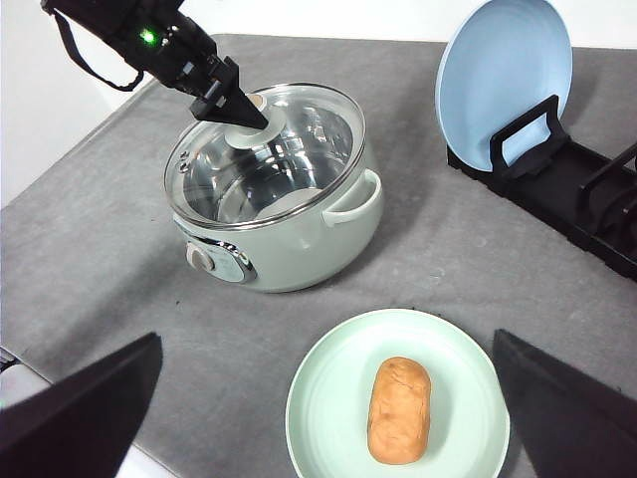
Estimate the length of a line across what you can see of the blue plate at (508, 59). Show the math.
True span: about 19.3 cm
Opposite edges: (440, 125), (564, 26)
Span in pixels = sqrt((564 - 440)^2 + (125 - 26)^2) = 159 px
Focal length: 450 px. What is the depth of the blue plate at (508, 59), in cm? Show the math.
Depth = focal length * true span / span in pixels = 450 * 19.3 / 159 = 54.6 cm
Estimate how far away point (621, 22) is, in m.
0.665
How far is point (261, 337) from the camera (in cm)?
51.9
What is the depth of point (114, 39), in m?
0.378
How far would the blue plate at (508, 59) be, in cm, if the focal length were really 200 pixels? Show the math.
Depth = focal length * true span / span in pixels = 200 * 19.3 / 159 = 24.3 cm
